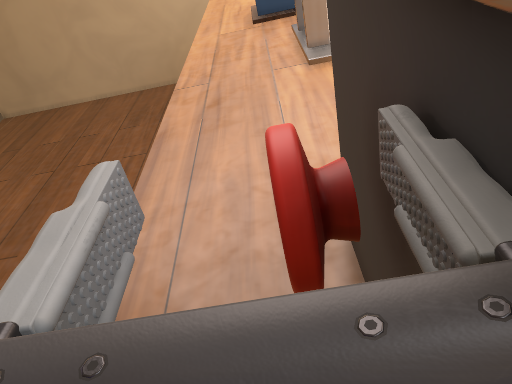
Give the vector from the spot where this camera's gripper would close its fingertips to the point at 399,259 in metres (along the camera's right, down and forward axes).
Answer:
(0.075, 0.044, 0.055)

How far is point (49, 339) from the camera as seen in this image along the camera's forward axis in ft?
0.23

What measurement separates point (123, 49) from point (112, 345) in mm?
3431

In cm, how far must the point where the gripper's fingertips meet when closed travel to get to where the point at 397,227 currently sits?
9.0

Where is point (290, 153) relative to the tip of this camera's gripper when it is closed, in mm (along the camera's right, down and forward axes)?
(16, -6, 14)

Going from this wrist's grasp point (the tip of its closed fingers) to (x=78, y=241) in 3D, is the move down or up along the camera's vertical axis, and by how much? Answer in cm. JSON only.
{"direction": "down", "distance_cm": 2.3}

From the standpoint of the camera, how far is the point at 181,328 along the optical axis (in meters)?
0.07

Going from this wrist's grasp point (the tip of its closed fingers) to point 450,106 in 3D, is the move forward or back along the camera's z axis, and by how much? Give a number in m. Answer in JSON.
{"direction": "back", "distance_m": 0.038}

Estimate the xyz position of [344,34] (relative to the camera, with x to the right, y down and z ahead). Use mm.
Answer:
(53, -95, 244)

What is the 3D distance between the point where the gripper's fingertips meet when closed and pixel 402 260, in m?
0.10

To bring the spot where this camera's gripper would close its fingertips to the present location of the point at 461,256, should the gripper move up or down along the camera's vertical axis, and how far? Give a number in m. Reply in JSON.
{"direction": "down", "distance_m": 0.023}

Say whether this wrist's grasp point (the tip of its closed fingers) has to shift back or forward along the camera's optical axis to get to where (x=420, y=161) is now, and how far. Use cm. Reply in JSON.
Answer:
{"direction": "back", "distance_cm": 4.4}

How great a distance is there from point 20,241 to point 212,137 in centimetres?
155.1

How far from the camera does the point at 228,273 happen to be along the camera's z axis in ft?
1.27

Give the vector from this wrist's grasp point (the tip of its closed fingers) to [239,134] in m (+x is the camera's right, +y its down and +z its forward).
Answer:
(-0.024, -0.081, 0.482)

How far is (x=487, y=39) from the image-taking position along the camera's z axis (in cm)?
9.0

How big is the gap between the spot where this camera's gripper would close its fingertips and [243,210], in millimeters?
315

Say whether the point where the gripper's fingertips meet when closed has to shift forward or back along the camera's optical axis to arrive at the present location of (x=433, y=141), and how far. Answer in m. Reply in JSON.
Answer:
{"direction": "back", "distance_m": 0.039}

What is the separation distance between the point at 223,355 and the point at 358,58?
0.640 feet

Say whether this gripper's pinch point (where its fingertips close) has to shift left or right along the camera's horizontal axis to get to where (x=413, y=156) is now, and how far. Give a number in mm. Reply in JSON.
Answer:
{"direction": "right", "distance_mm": 45}
